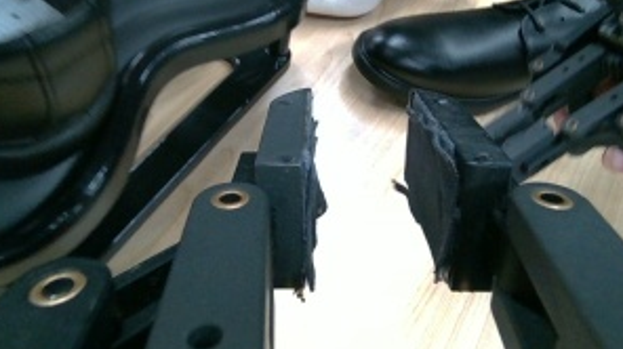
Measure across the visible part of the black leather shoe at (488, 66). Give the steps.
Real size ~ 8.3 cm
Opposite edges: (476, 8), (496, 103)
Size in pixels = sqrt((496 - 476)**2 + (103 - 8)**2) = 97 px
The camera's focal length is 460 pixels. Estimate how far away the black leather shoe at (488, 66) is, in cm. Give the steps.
Distance = focal length * real size / size in pixels = 460 * 8.3 / 97 = 39.4 cm
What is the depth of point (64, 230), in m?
0.190
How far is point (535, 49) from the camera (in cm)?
35.9
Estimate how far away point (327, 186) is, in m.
0.335
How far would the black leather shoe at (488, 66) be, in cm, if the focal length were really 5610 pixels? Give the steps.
Distance = focal length * real size / size in pixels = 5610 * 8.3 / 97 = 480.0 cm
